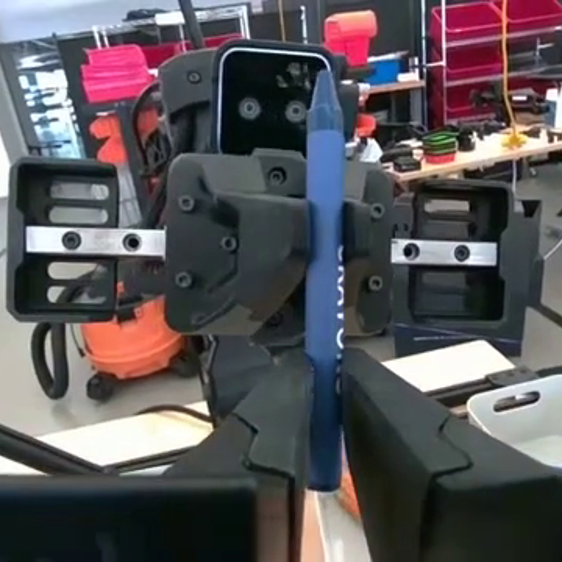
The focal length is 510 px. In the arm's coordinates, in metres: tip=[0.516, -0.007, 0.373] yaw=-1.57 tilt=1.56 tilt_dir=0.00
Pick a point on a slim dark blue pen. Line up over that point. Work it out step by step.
Slim dark blue pen: pixel (325, 266)
Spot straight below the gripper: (321, 369)
Gap right in the image ≈ 0.003 m
Gap up in the image ≈ 0.000 m
Image right, in the arm's axes = (cos(yaw), sin(yaw)) = (cos(-1.57), sin(-1.57)) = (0.001, -1.000)
Image up, in the arm's axes = (-sin(yaw), cos(yaw)) = (1.000, 0.001)
Move = gap right · image right + gap up · image up = 0.003 · (0.001, -1.000) + 0.000 · (1.000, 0.001) = (0.000, -0.003) m
Target = tip + move = (0.516, -0.007) + (0.000, -0.003) = (0.516, -0.010) m
Distance to move = √(0.000² + (-0.003)²) = 0.003 m
Lined up before moving (within 0.02 m)? 0.003 < 0.02, so yes
